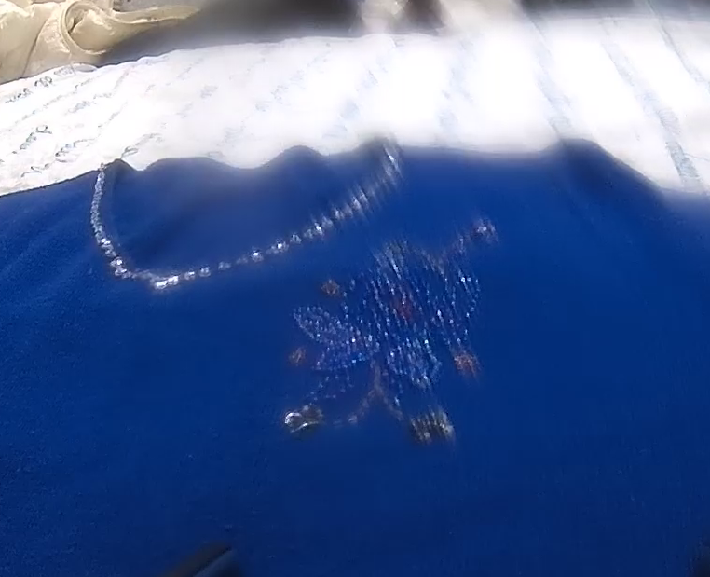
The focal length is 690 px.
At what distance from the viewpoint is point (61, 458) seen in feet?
0.592

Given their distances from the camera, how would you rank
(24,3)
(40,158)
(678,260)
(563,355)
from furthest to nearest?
(24,3) → (40,158) → (678,260) → (563,355)

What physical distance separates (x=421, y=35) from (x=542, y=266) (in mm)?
488

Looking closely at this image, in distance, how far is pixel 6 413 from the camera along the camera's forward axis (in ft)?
0.657

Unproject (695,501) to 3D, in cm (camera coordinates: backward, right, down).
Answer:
(-14.3, 7.9, 4.9)

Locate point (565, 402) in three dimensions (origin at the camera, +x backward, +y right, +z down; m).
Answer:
(-0.179, 0.057, 0.030)

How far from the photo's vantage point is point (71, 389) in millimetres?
208

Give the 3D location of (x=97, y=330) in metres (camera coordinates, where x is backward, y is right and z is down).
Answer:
(-0.234, -0.092, 0.012)

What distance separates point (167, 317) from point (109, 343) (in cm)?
2.2

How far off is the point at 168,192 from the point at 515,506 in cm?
25.0

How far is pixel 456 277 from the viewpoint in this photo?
0.240 m

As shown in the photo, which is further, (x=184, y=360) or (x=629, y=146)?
(x=629, y=146)

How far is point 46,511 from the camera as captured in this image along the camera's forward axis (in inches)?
6.46

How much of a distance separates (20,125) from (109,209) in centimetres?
30.6

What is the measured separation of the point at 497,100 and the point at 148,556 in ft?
1.228

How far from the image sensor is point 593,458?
0.159 meters

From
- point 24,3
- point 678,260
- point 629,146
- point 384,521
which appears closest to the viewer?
point 384,521

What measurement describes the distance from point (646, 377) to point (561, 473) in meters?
0.047

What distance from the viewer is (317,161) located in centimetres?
35.1

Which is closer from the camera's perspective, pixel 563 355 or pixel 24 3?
pixel 563 355

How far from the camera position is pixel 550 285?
23.1 centimetres

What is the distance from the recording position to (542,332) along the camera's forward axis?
20.7 centimetres

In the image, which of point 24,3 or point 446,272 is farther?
point 24,3
